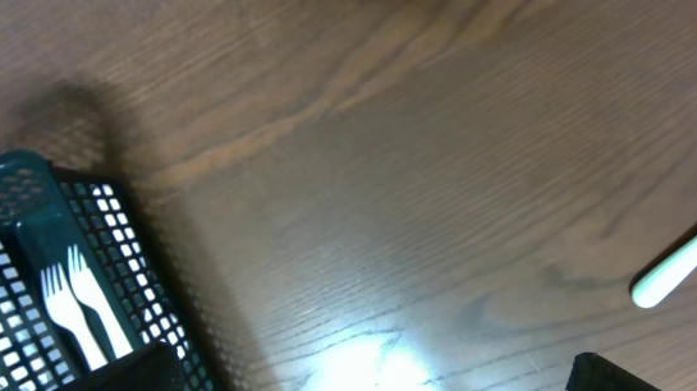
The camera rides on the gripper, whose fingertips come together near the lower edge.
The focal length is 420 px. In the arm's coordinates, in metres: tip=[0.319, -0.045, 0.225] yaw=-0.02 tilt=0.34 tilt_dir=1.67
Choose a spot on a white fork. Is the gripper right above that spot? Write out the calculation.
White fork: pixel (88, 293)
Spot straight below the gripper: (384, 245)
Gap right in the image ≈ -0.242 m
Gap up in the image ≈ -0.041 m
Image right, in the arm's axes = (cos(yaw), sin(yaw)) = (cos(-0.02), sin(-0.02)) = (1.000, -0.020)
Image up, in the arm's axes = (-sin(yaw), cos(yaw)) = (0.020, 1.000)
Move = gap right · image right + gap up · image up = -0.242 · (1.000, -0.020) + (-0.041) · (0.020, 1.000) = (-0.243, -0.036) m
Target = tip + move = (0.319, -0.045) + (-0.243, -0.036) = (0.076, -0.081) m
Distance to move = √((-0.243)² + (-0.036)²) = 0.246 m
Lined up (within 0.02 m)? 0.246 ≥ 0.02, so no
